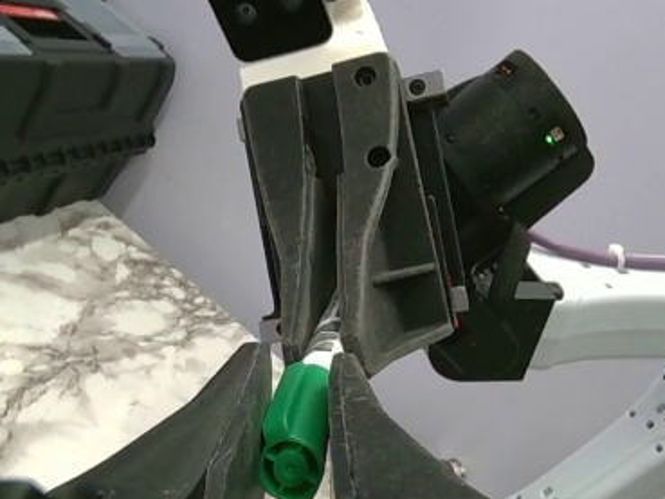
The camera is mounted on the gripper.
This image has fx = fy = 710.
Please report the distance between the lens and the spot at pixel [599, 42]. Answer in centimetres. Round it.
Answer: 74 centimetres
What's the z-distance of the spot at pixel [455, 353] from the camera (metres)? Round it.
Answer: 0.37 metres
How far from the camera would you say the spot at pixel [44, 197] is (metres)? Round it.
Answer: 0.79 metres
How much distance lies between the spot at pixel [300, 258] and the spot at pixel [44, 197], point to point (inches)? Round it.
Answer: 26 inches
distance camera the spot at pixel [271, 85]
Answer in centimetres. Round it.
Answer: 25 centimetres
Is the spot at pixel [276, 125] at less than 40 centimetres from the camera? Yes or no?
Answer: Yes
